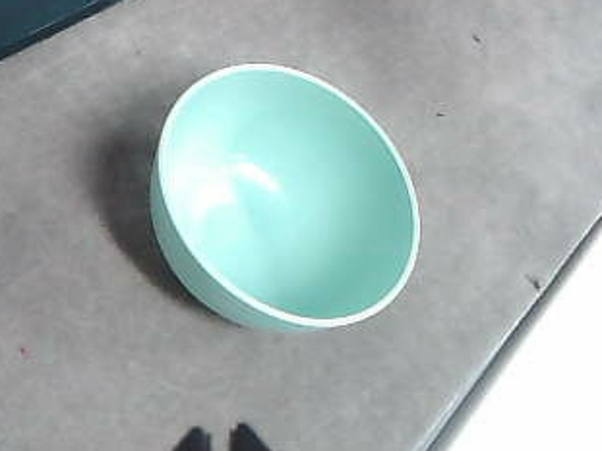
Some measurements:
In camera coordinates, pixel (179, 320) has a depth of 14.8 inches.
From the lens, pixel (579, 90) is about 23.1 inches away.
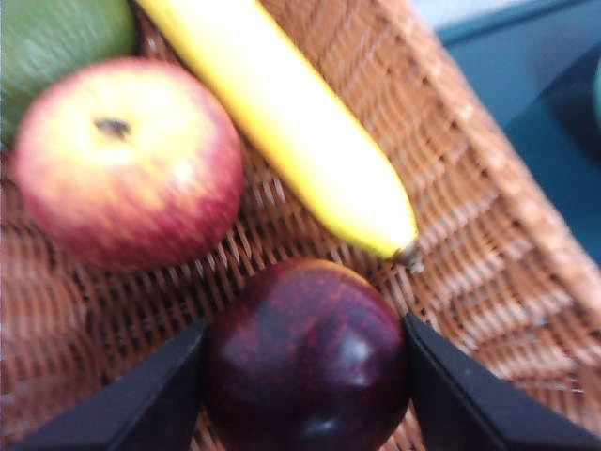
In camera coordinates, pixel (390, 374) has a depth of 3.9 inches.
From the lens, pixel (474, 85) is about 9.1 inches away.
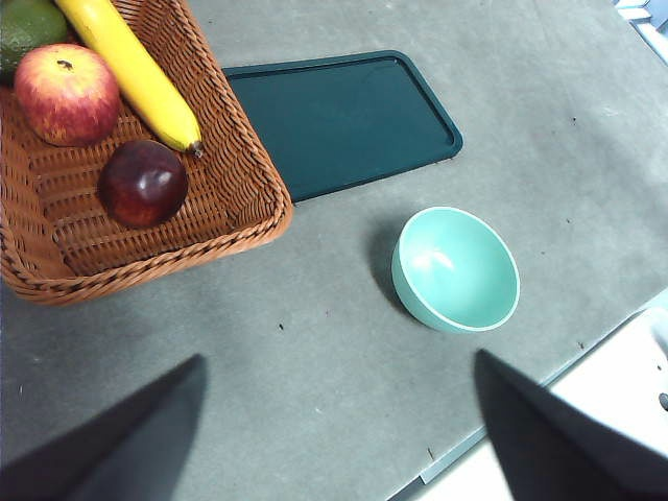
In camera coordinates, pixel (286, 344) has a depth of 15.2 inches.
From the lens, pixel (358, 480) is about 14.1 inches away.
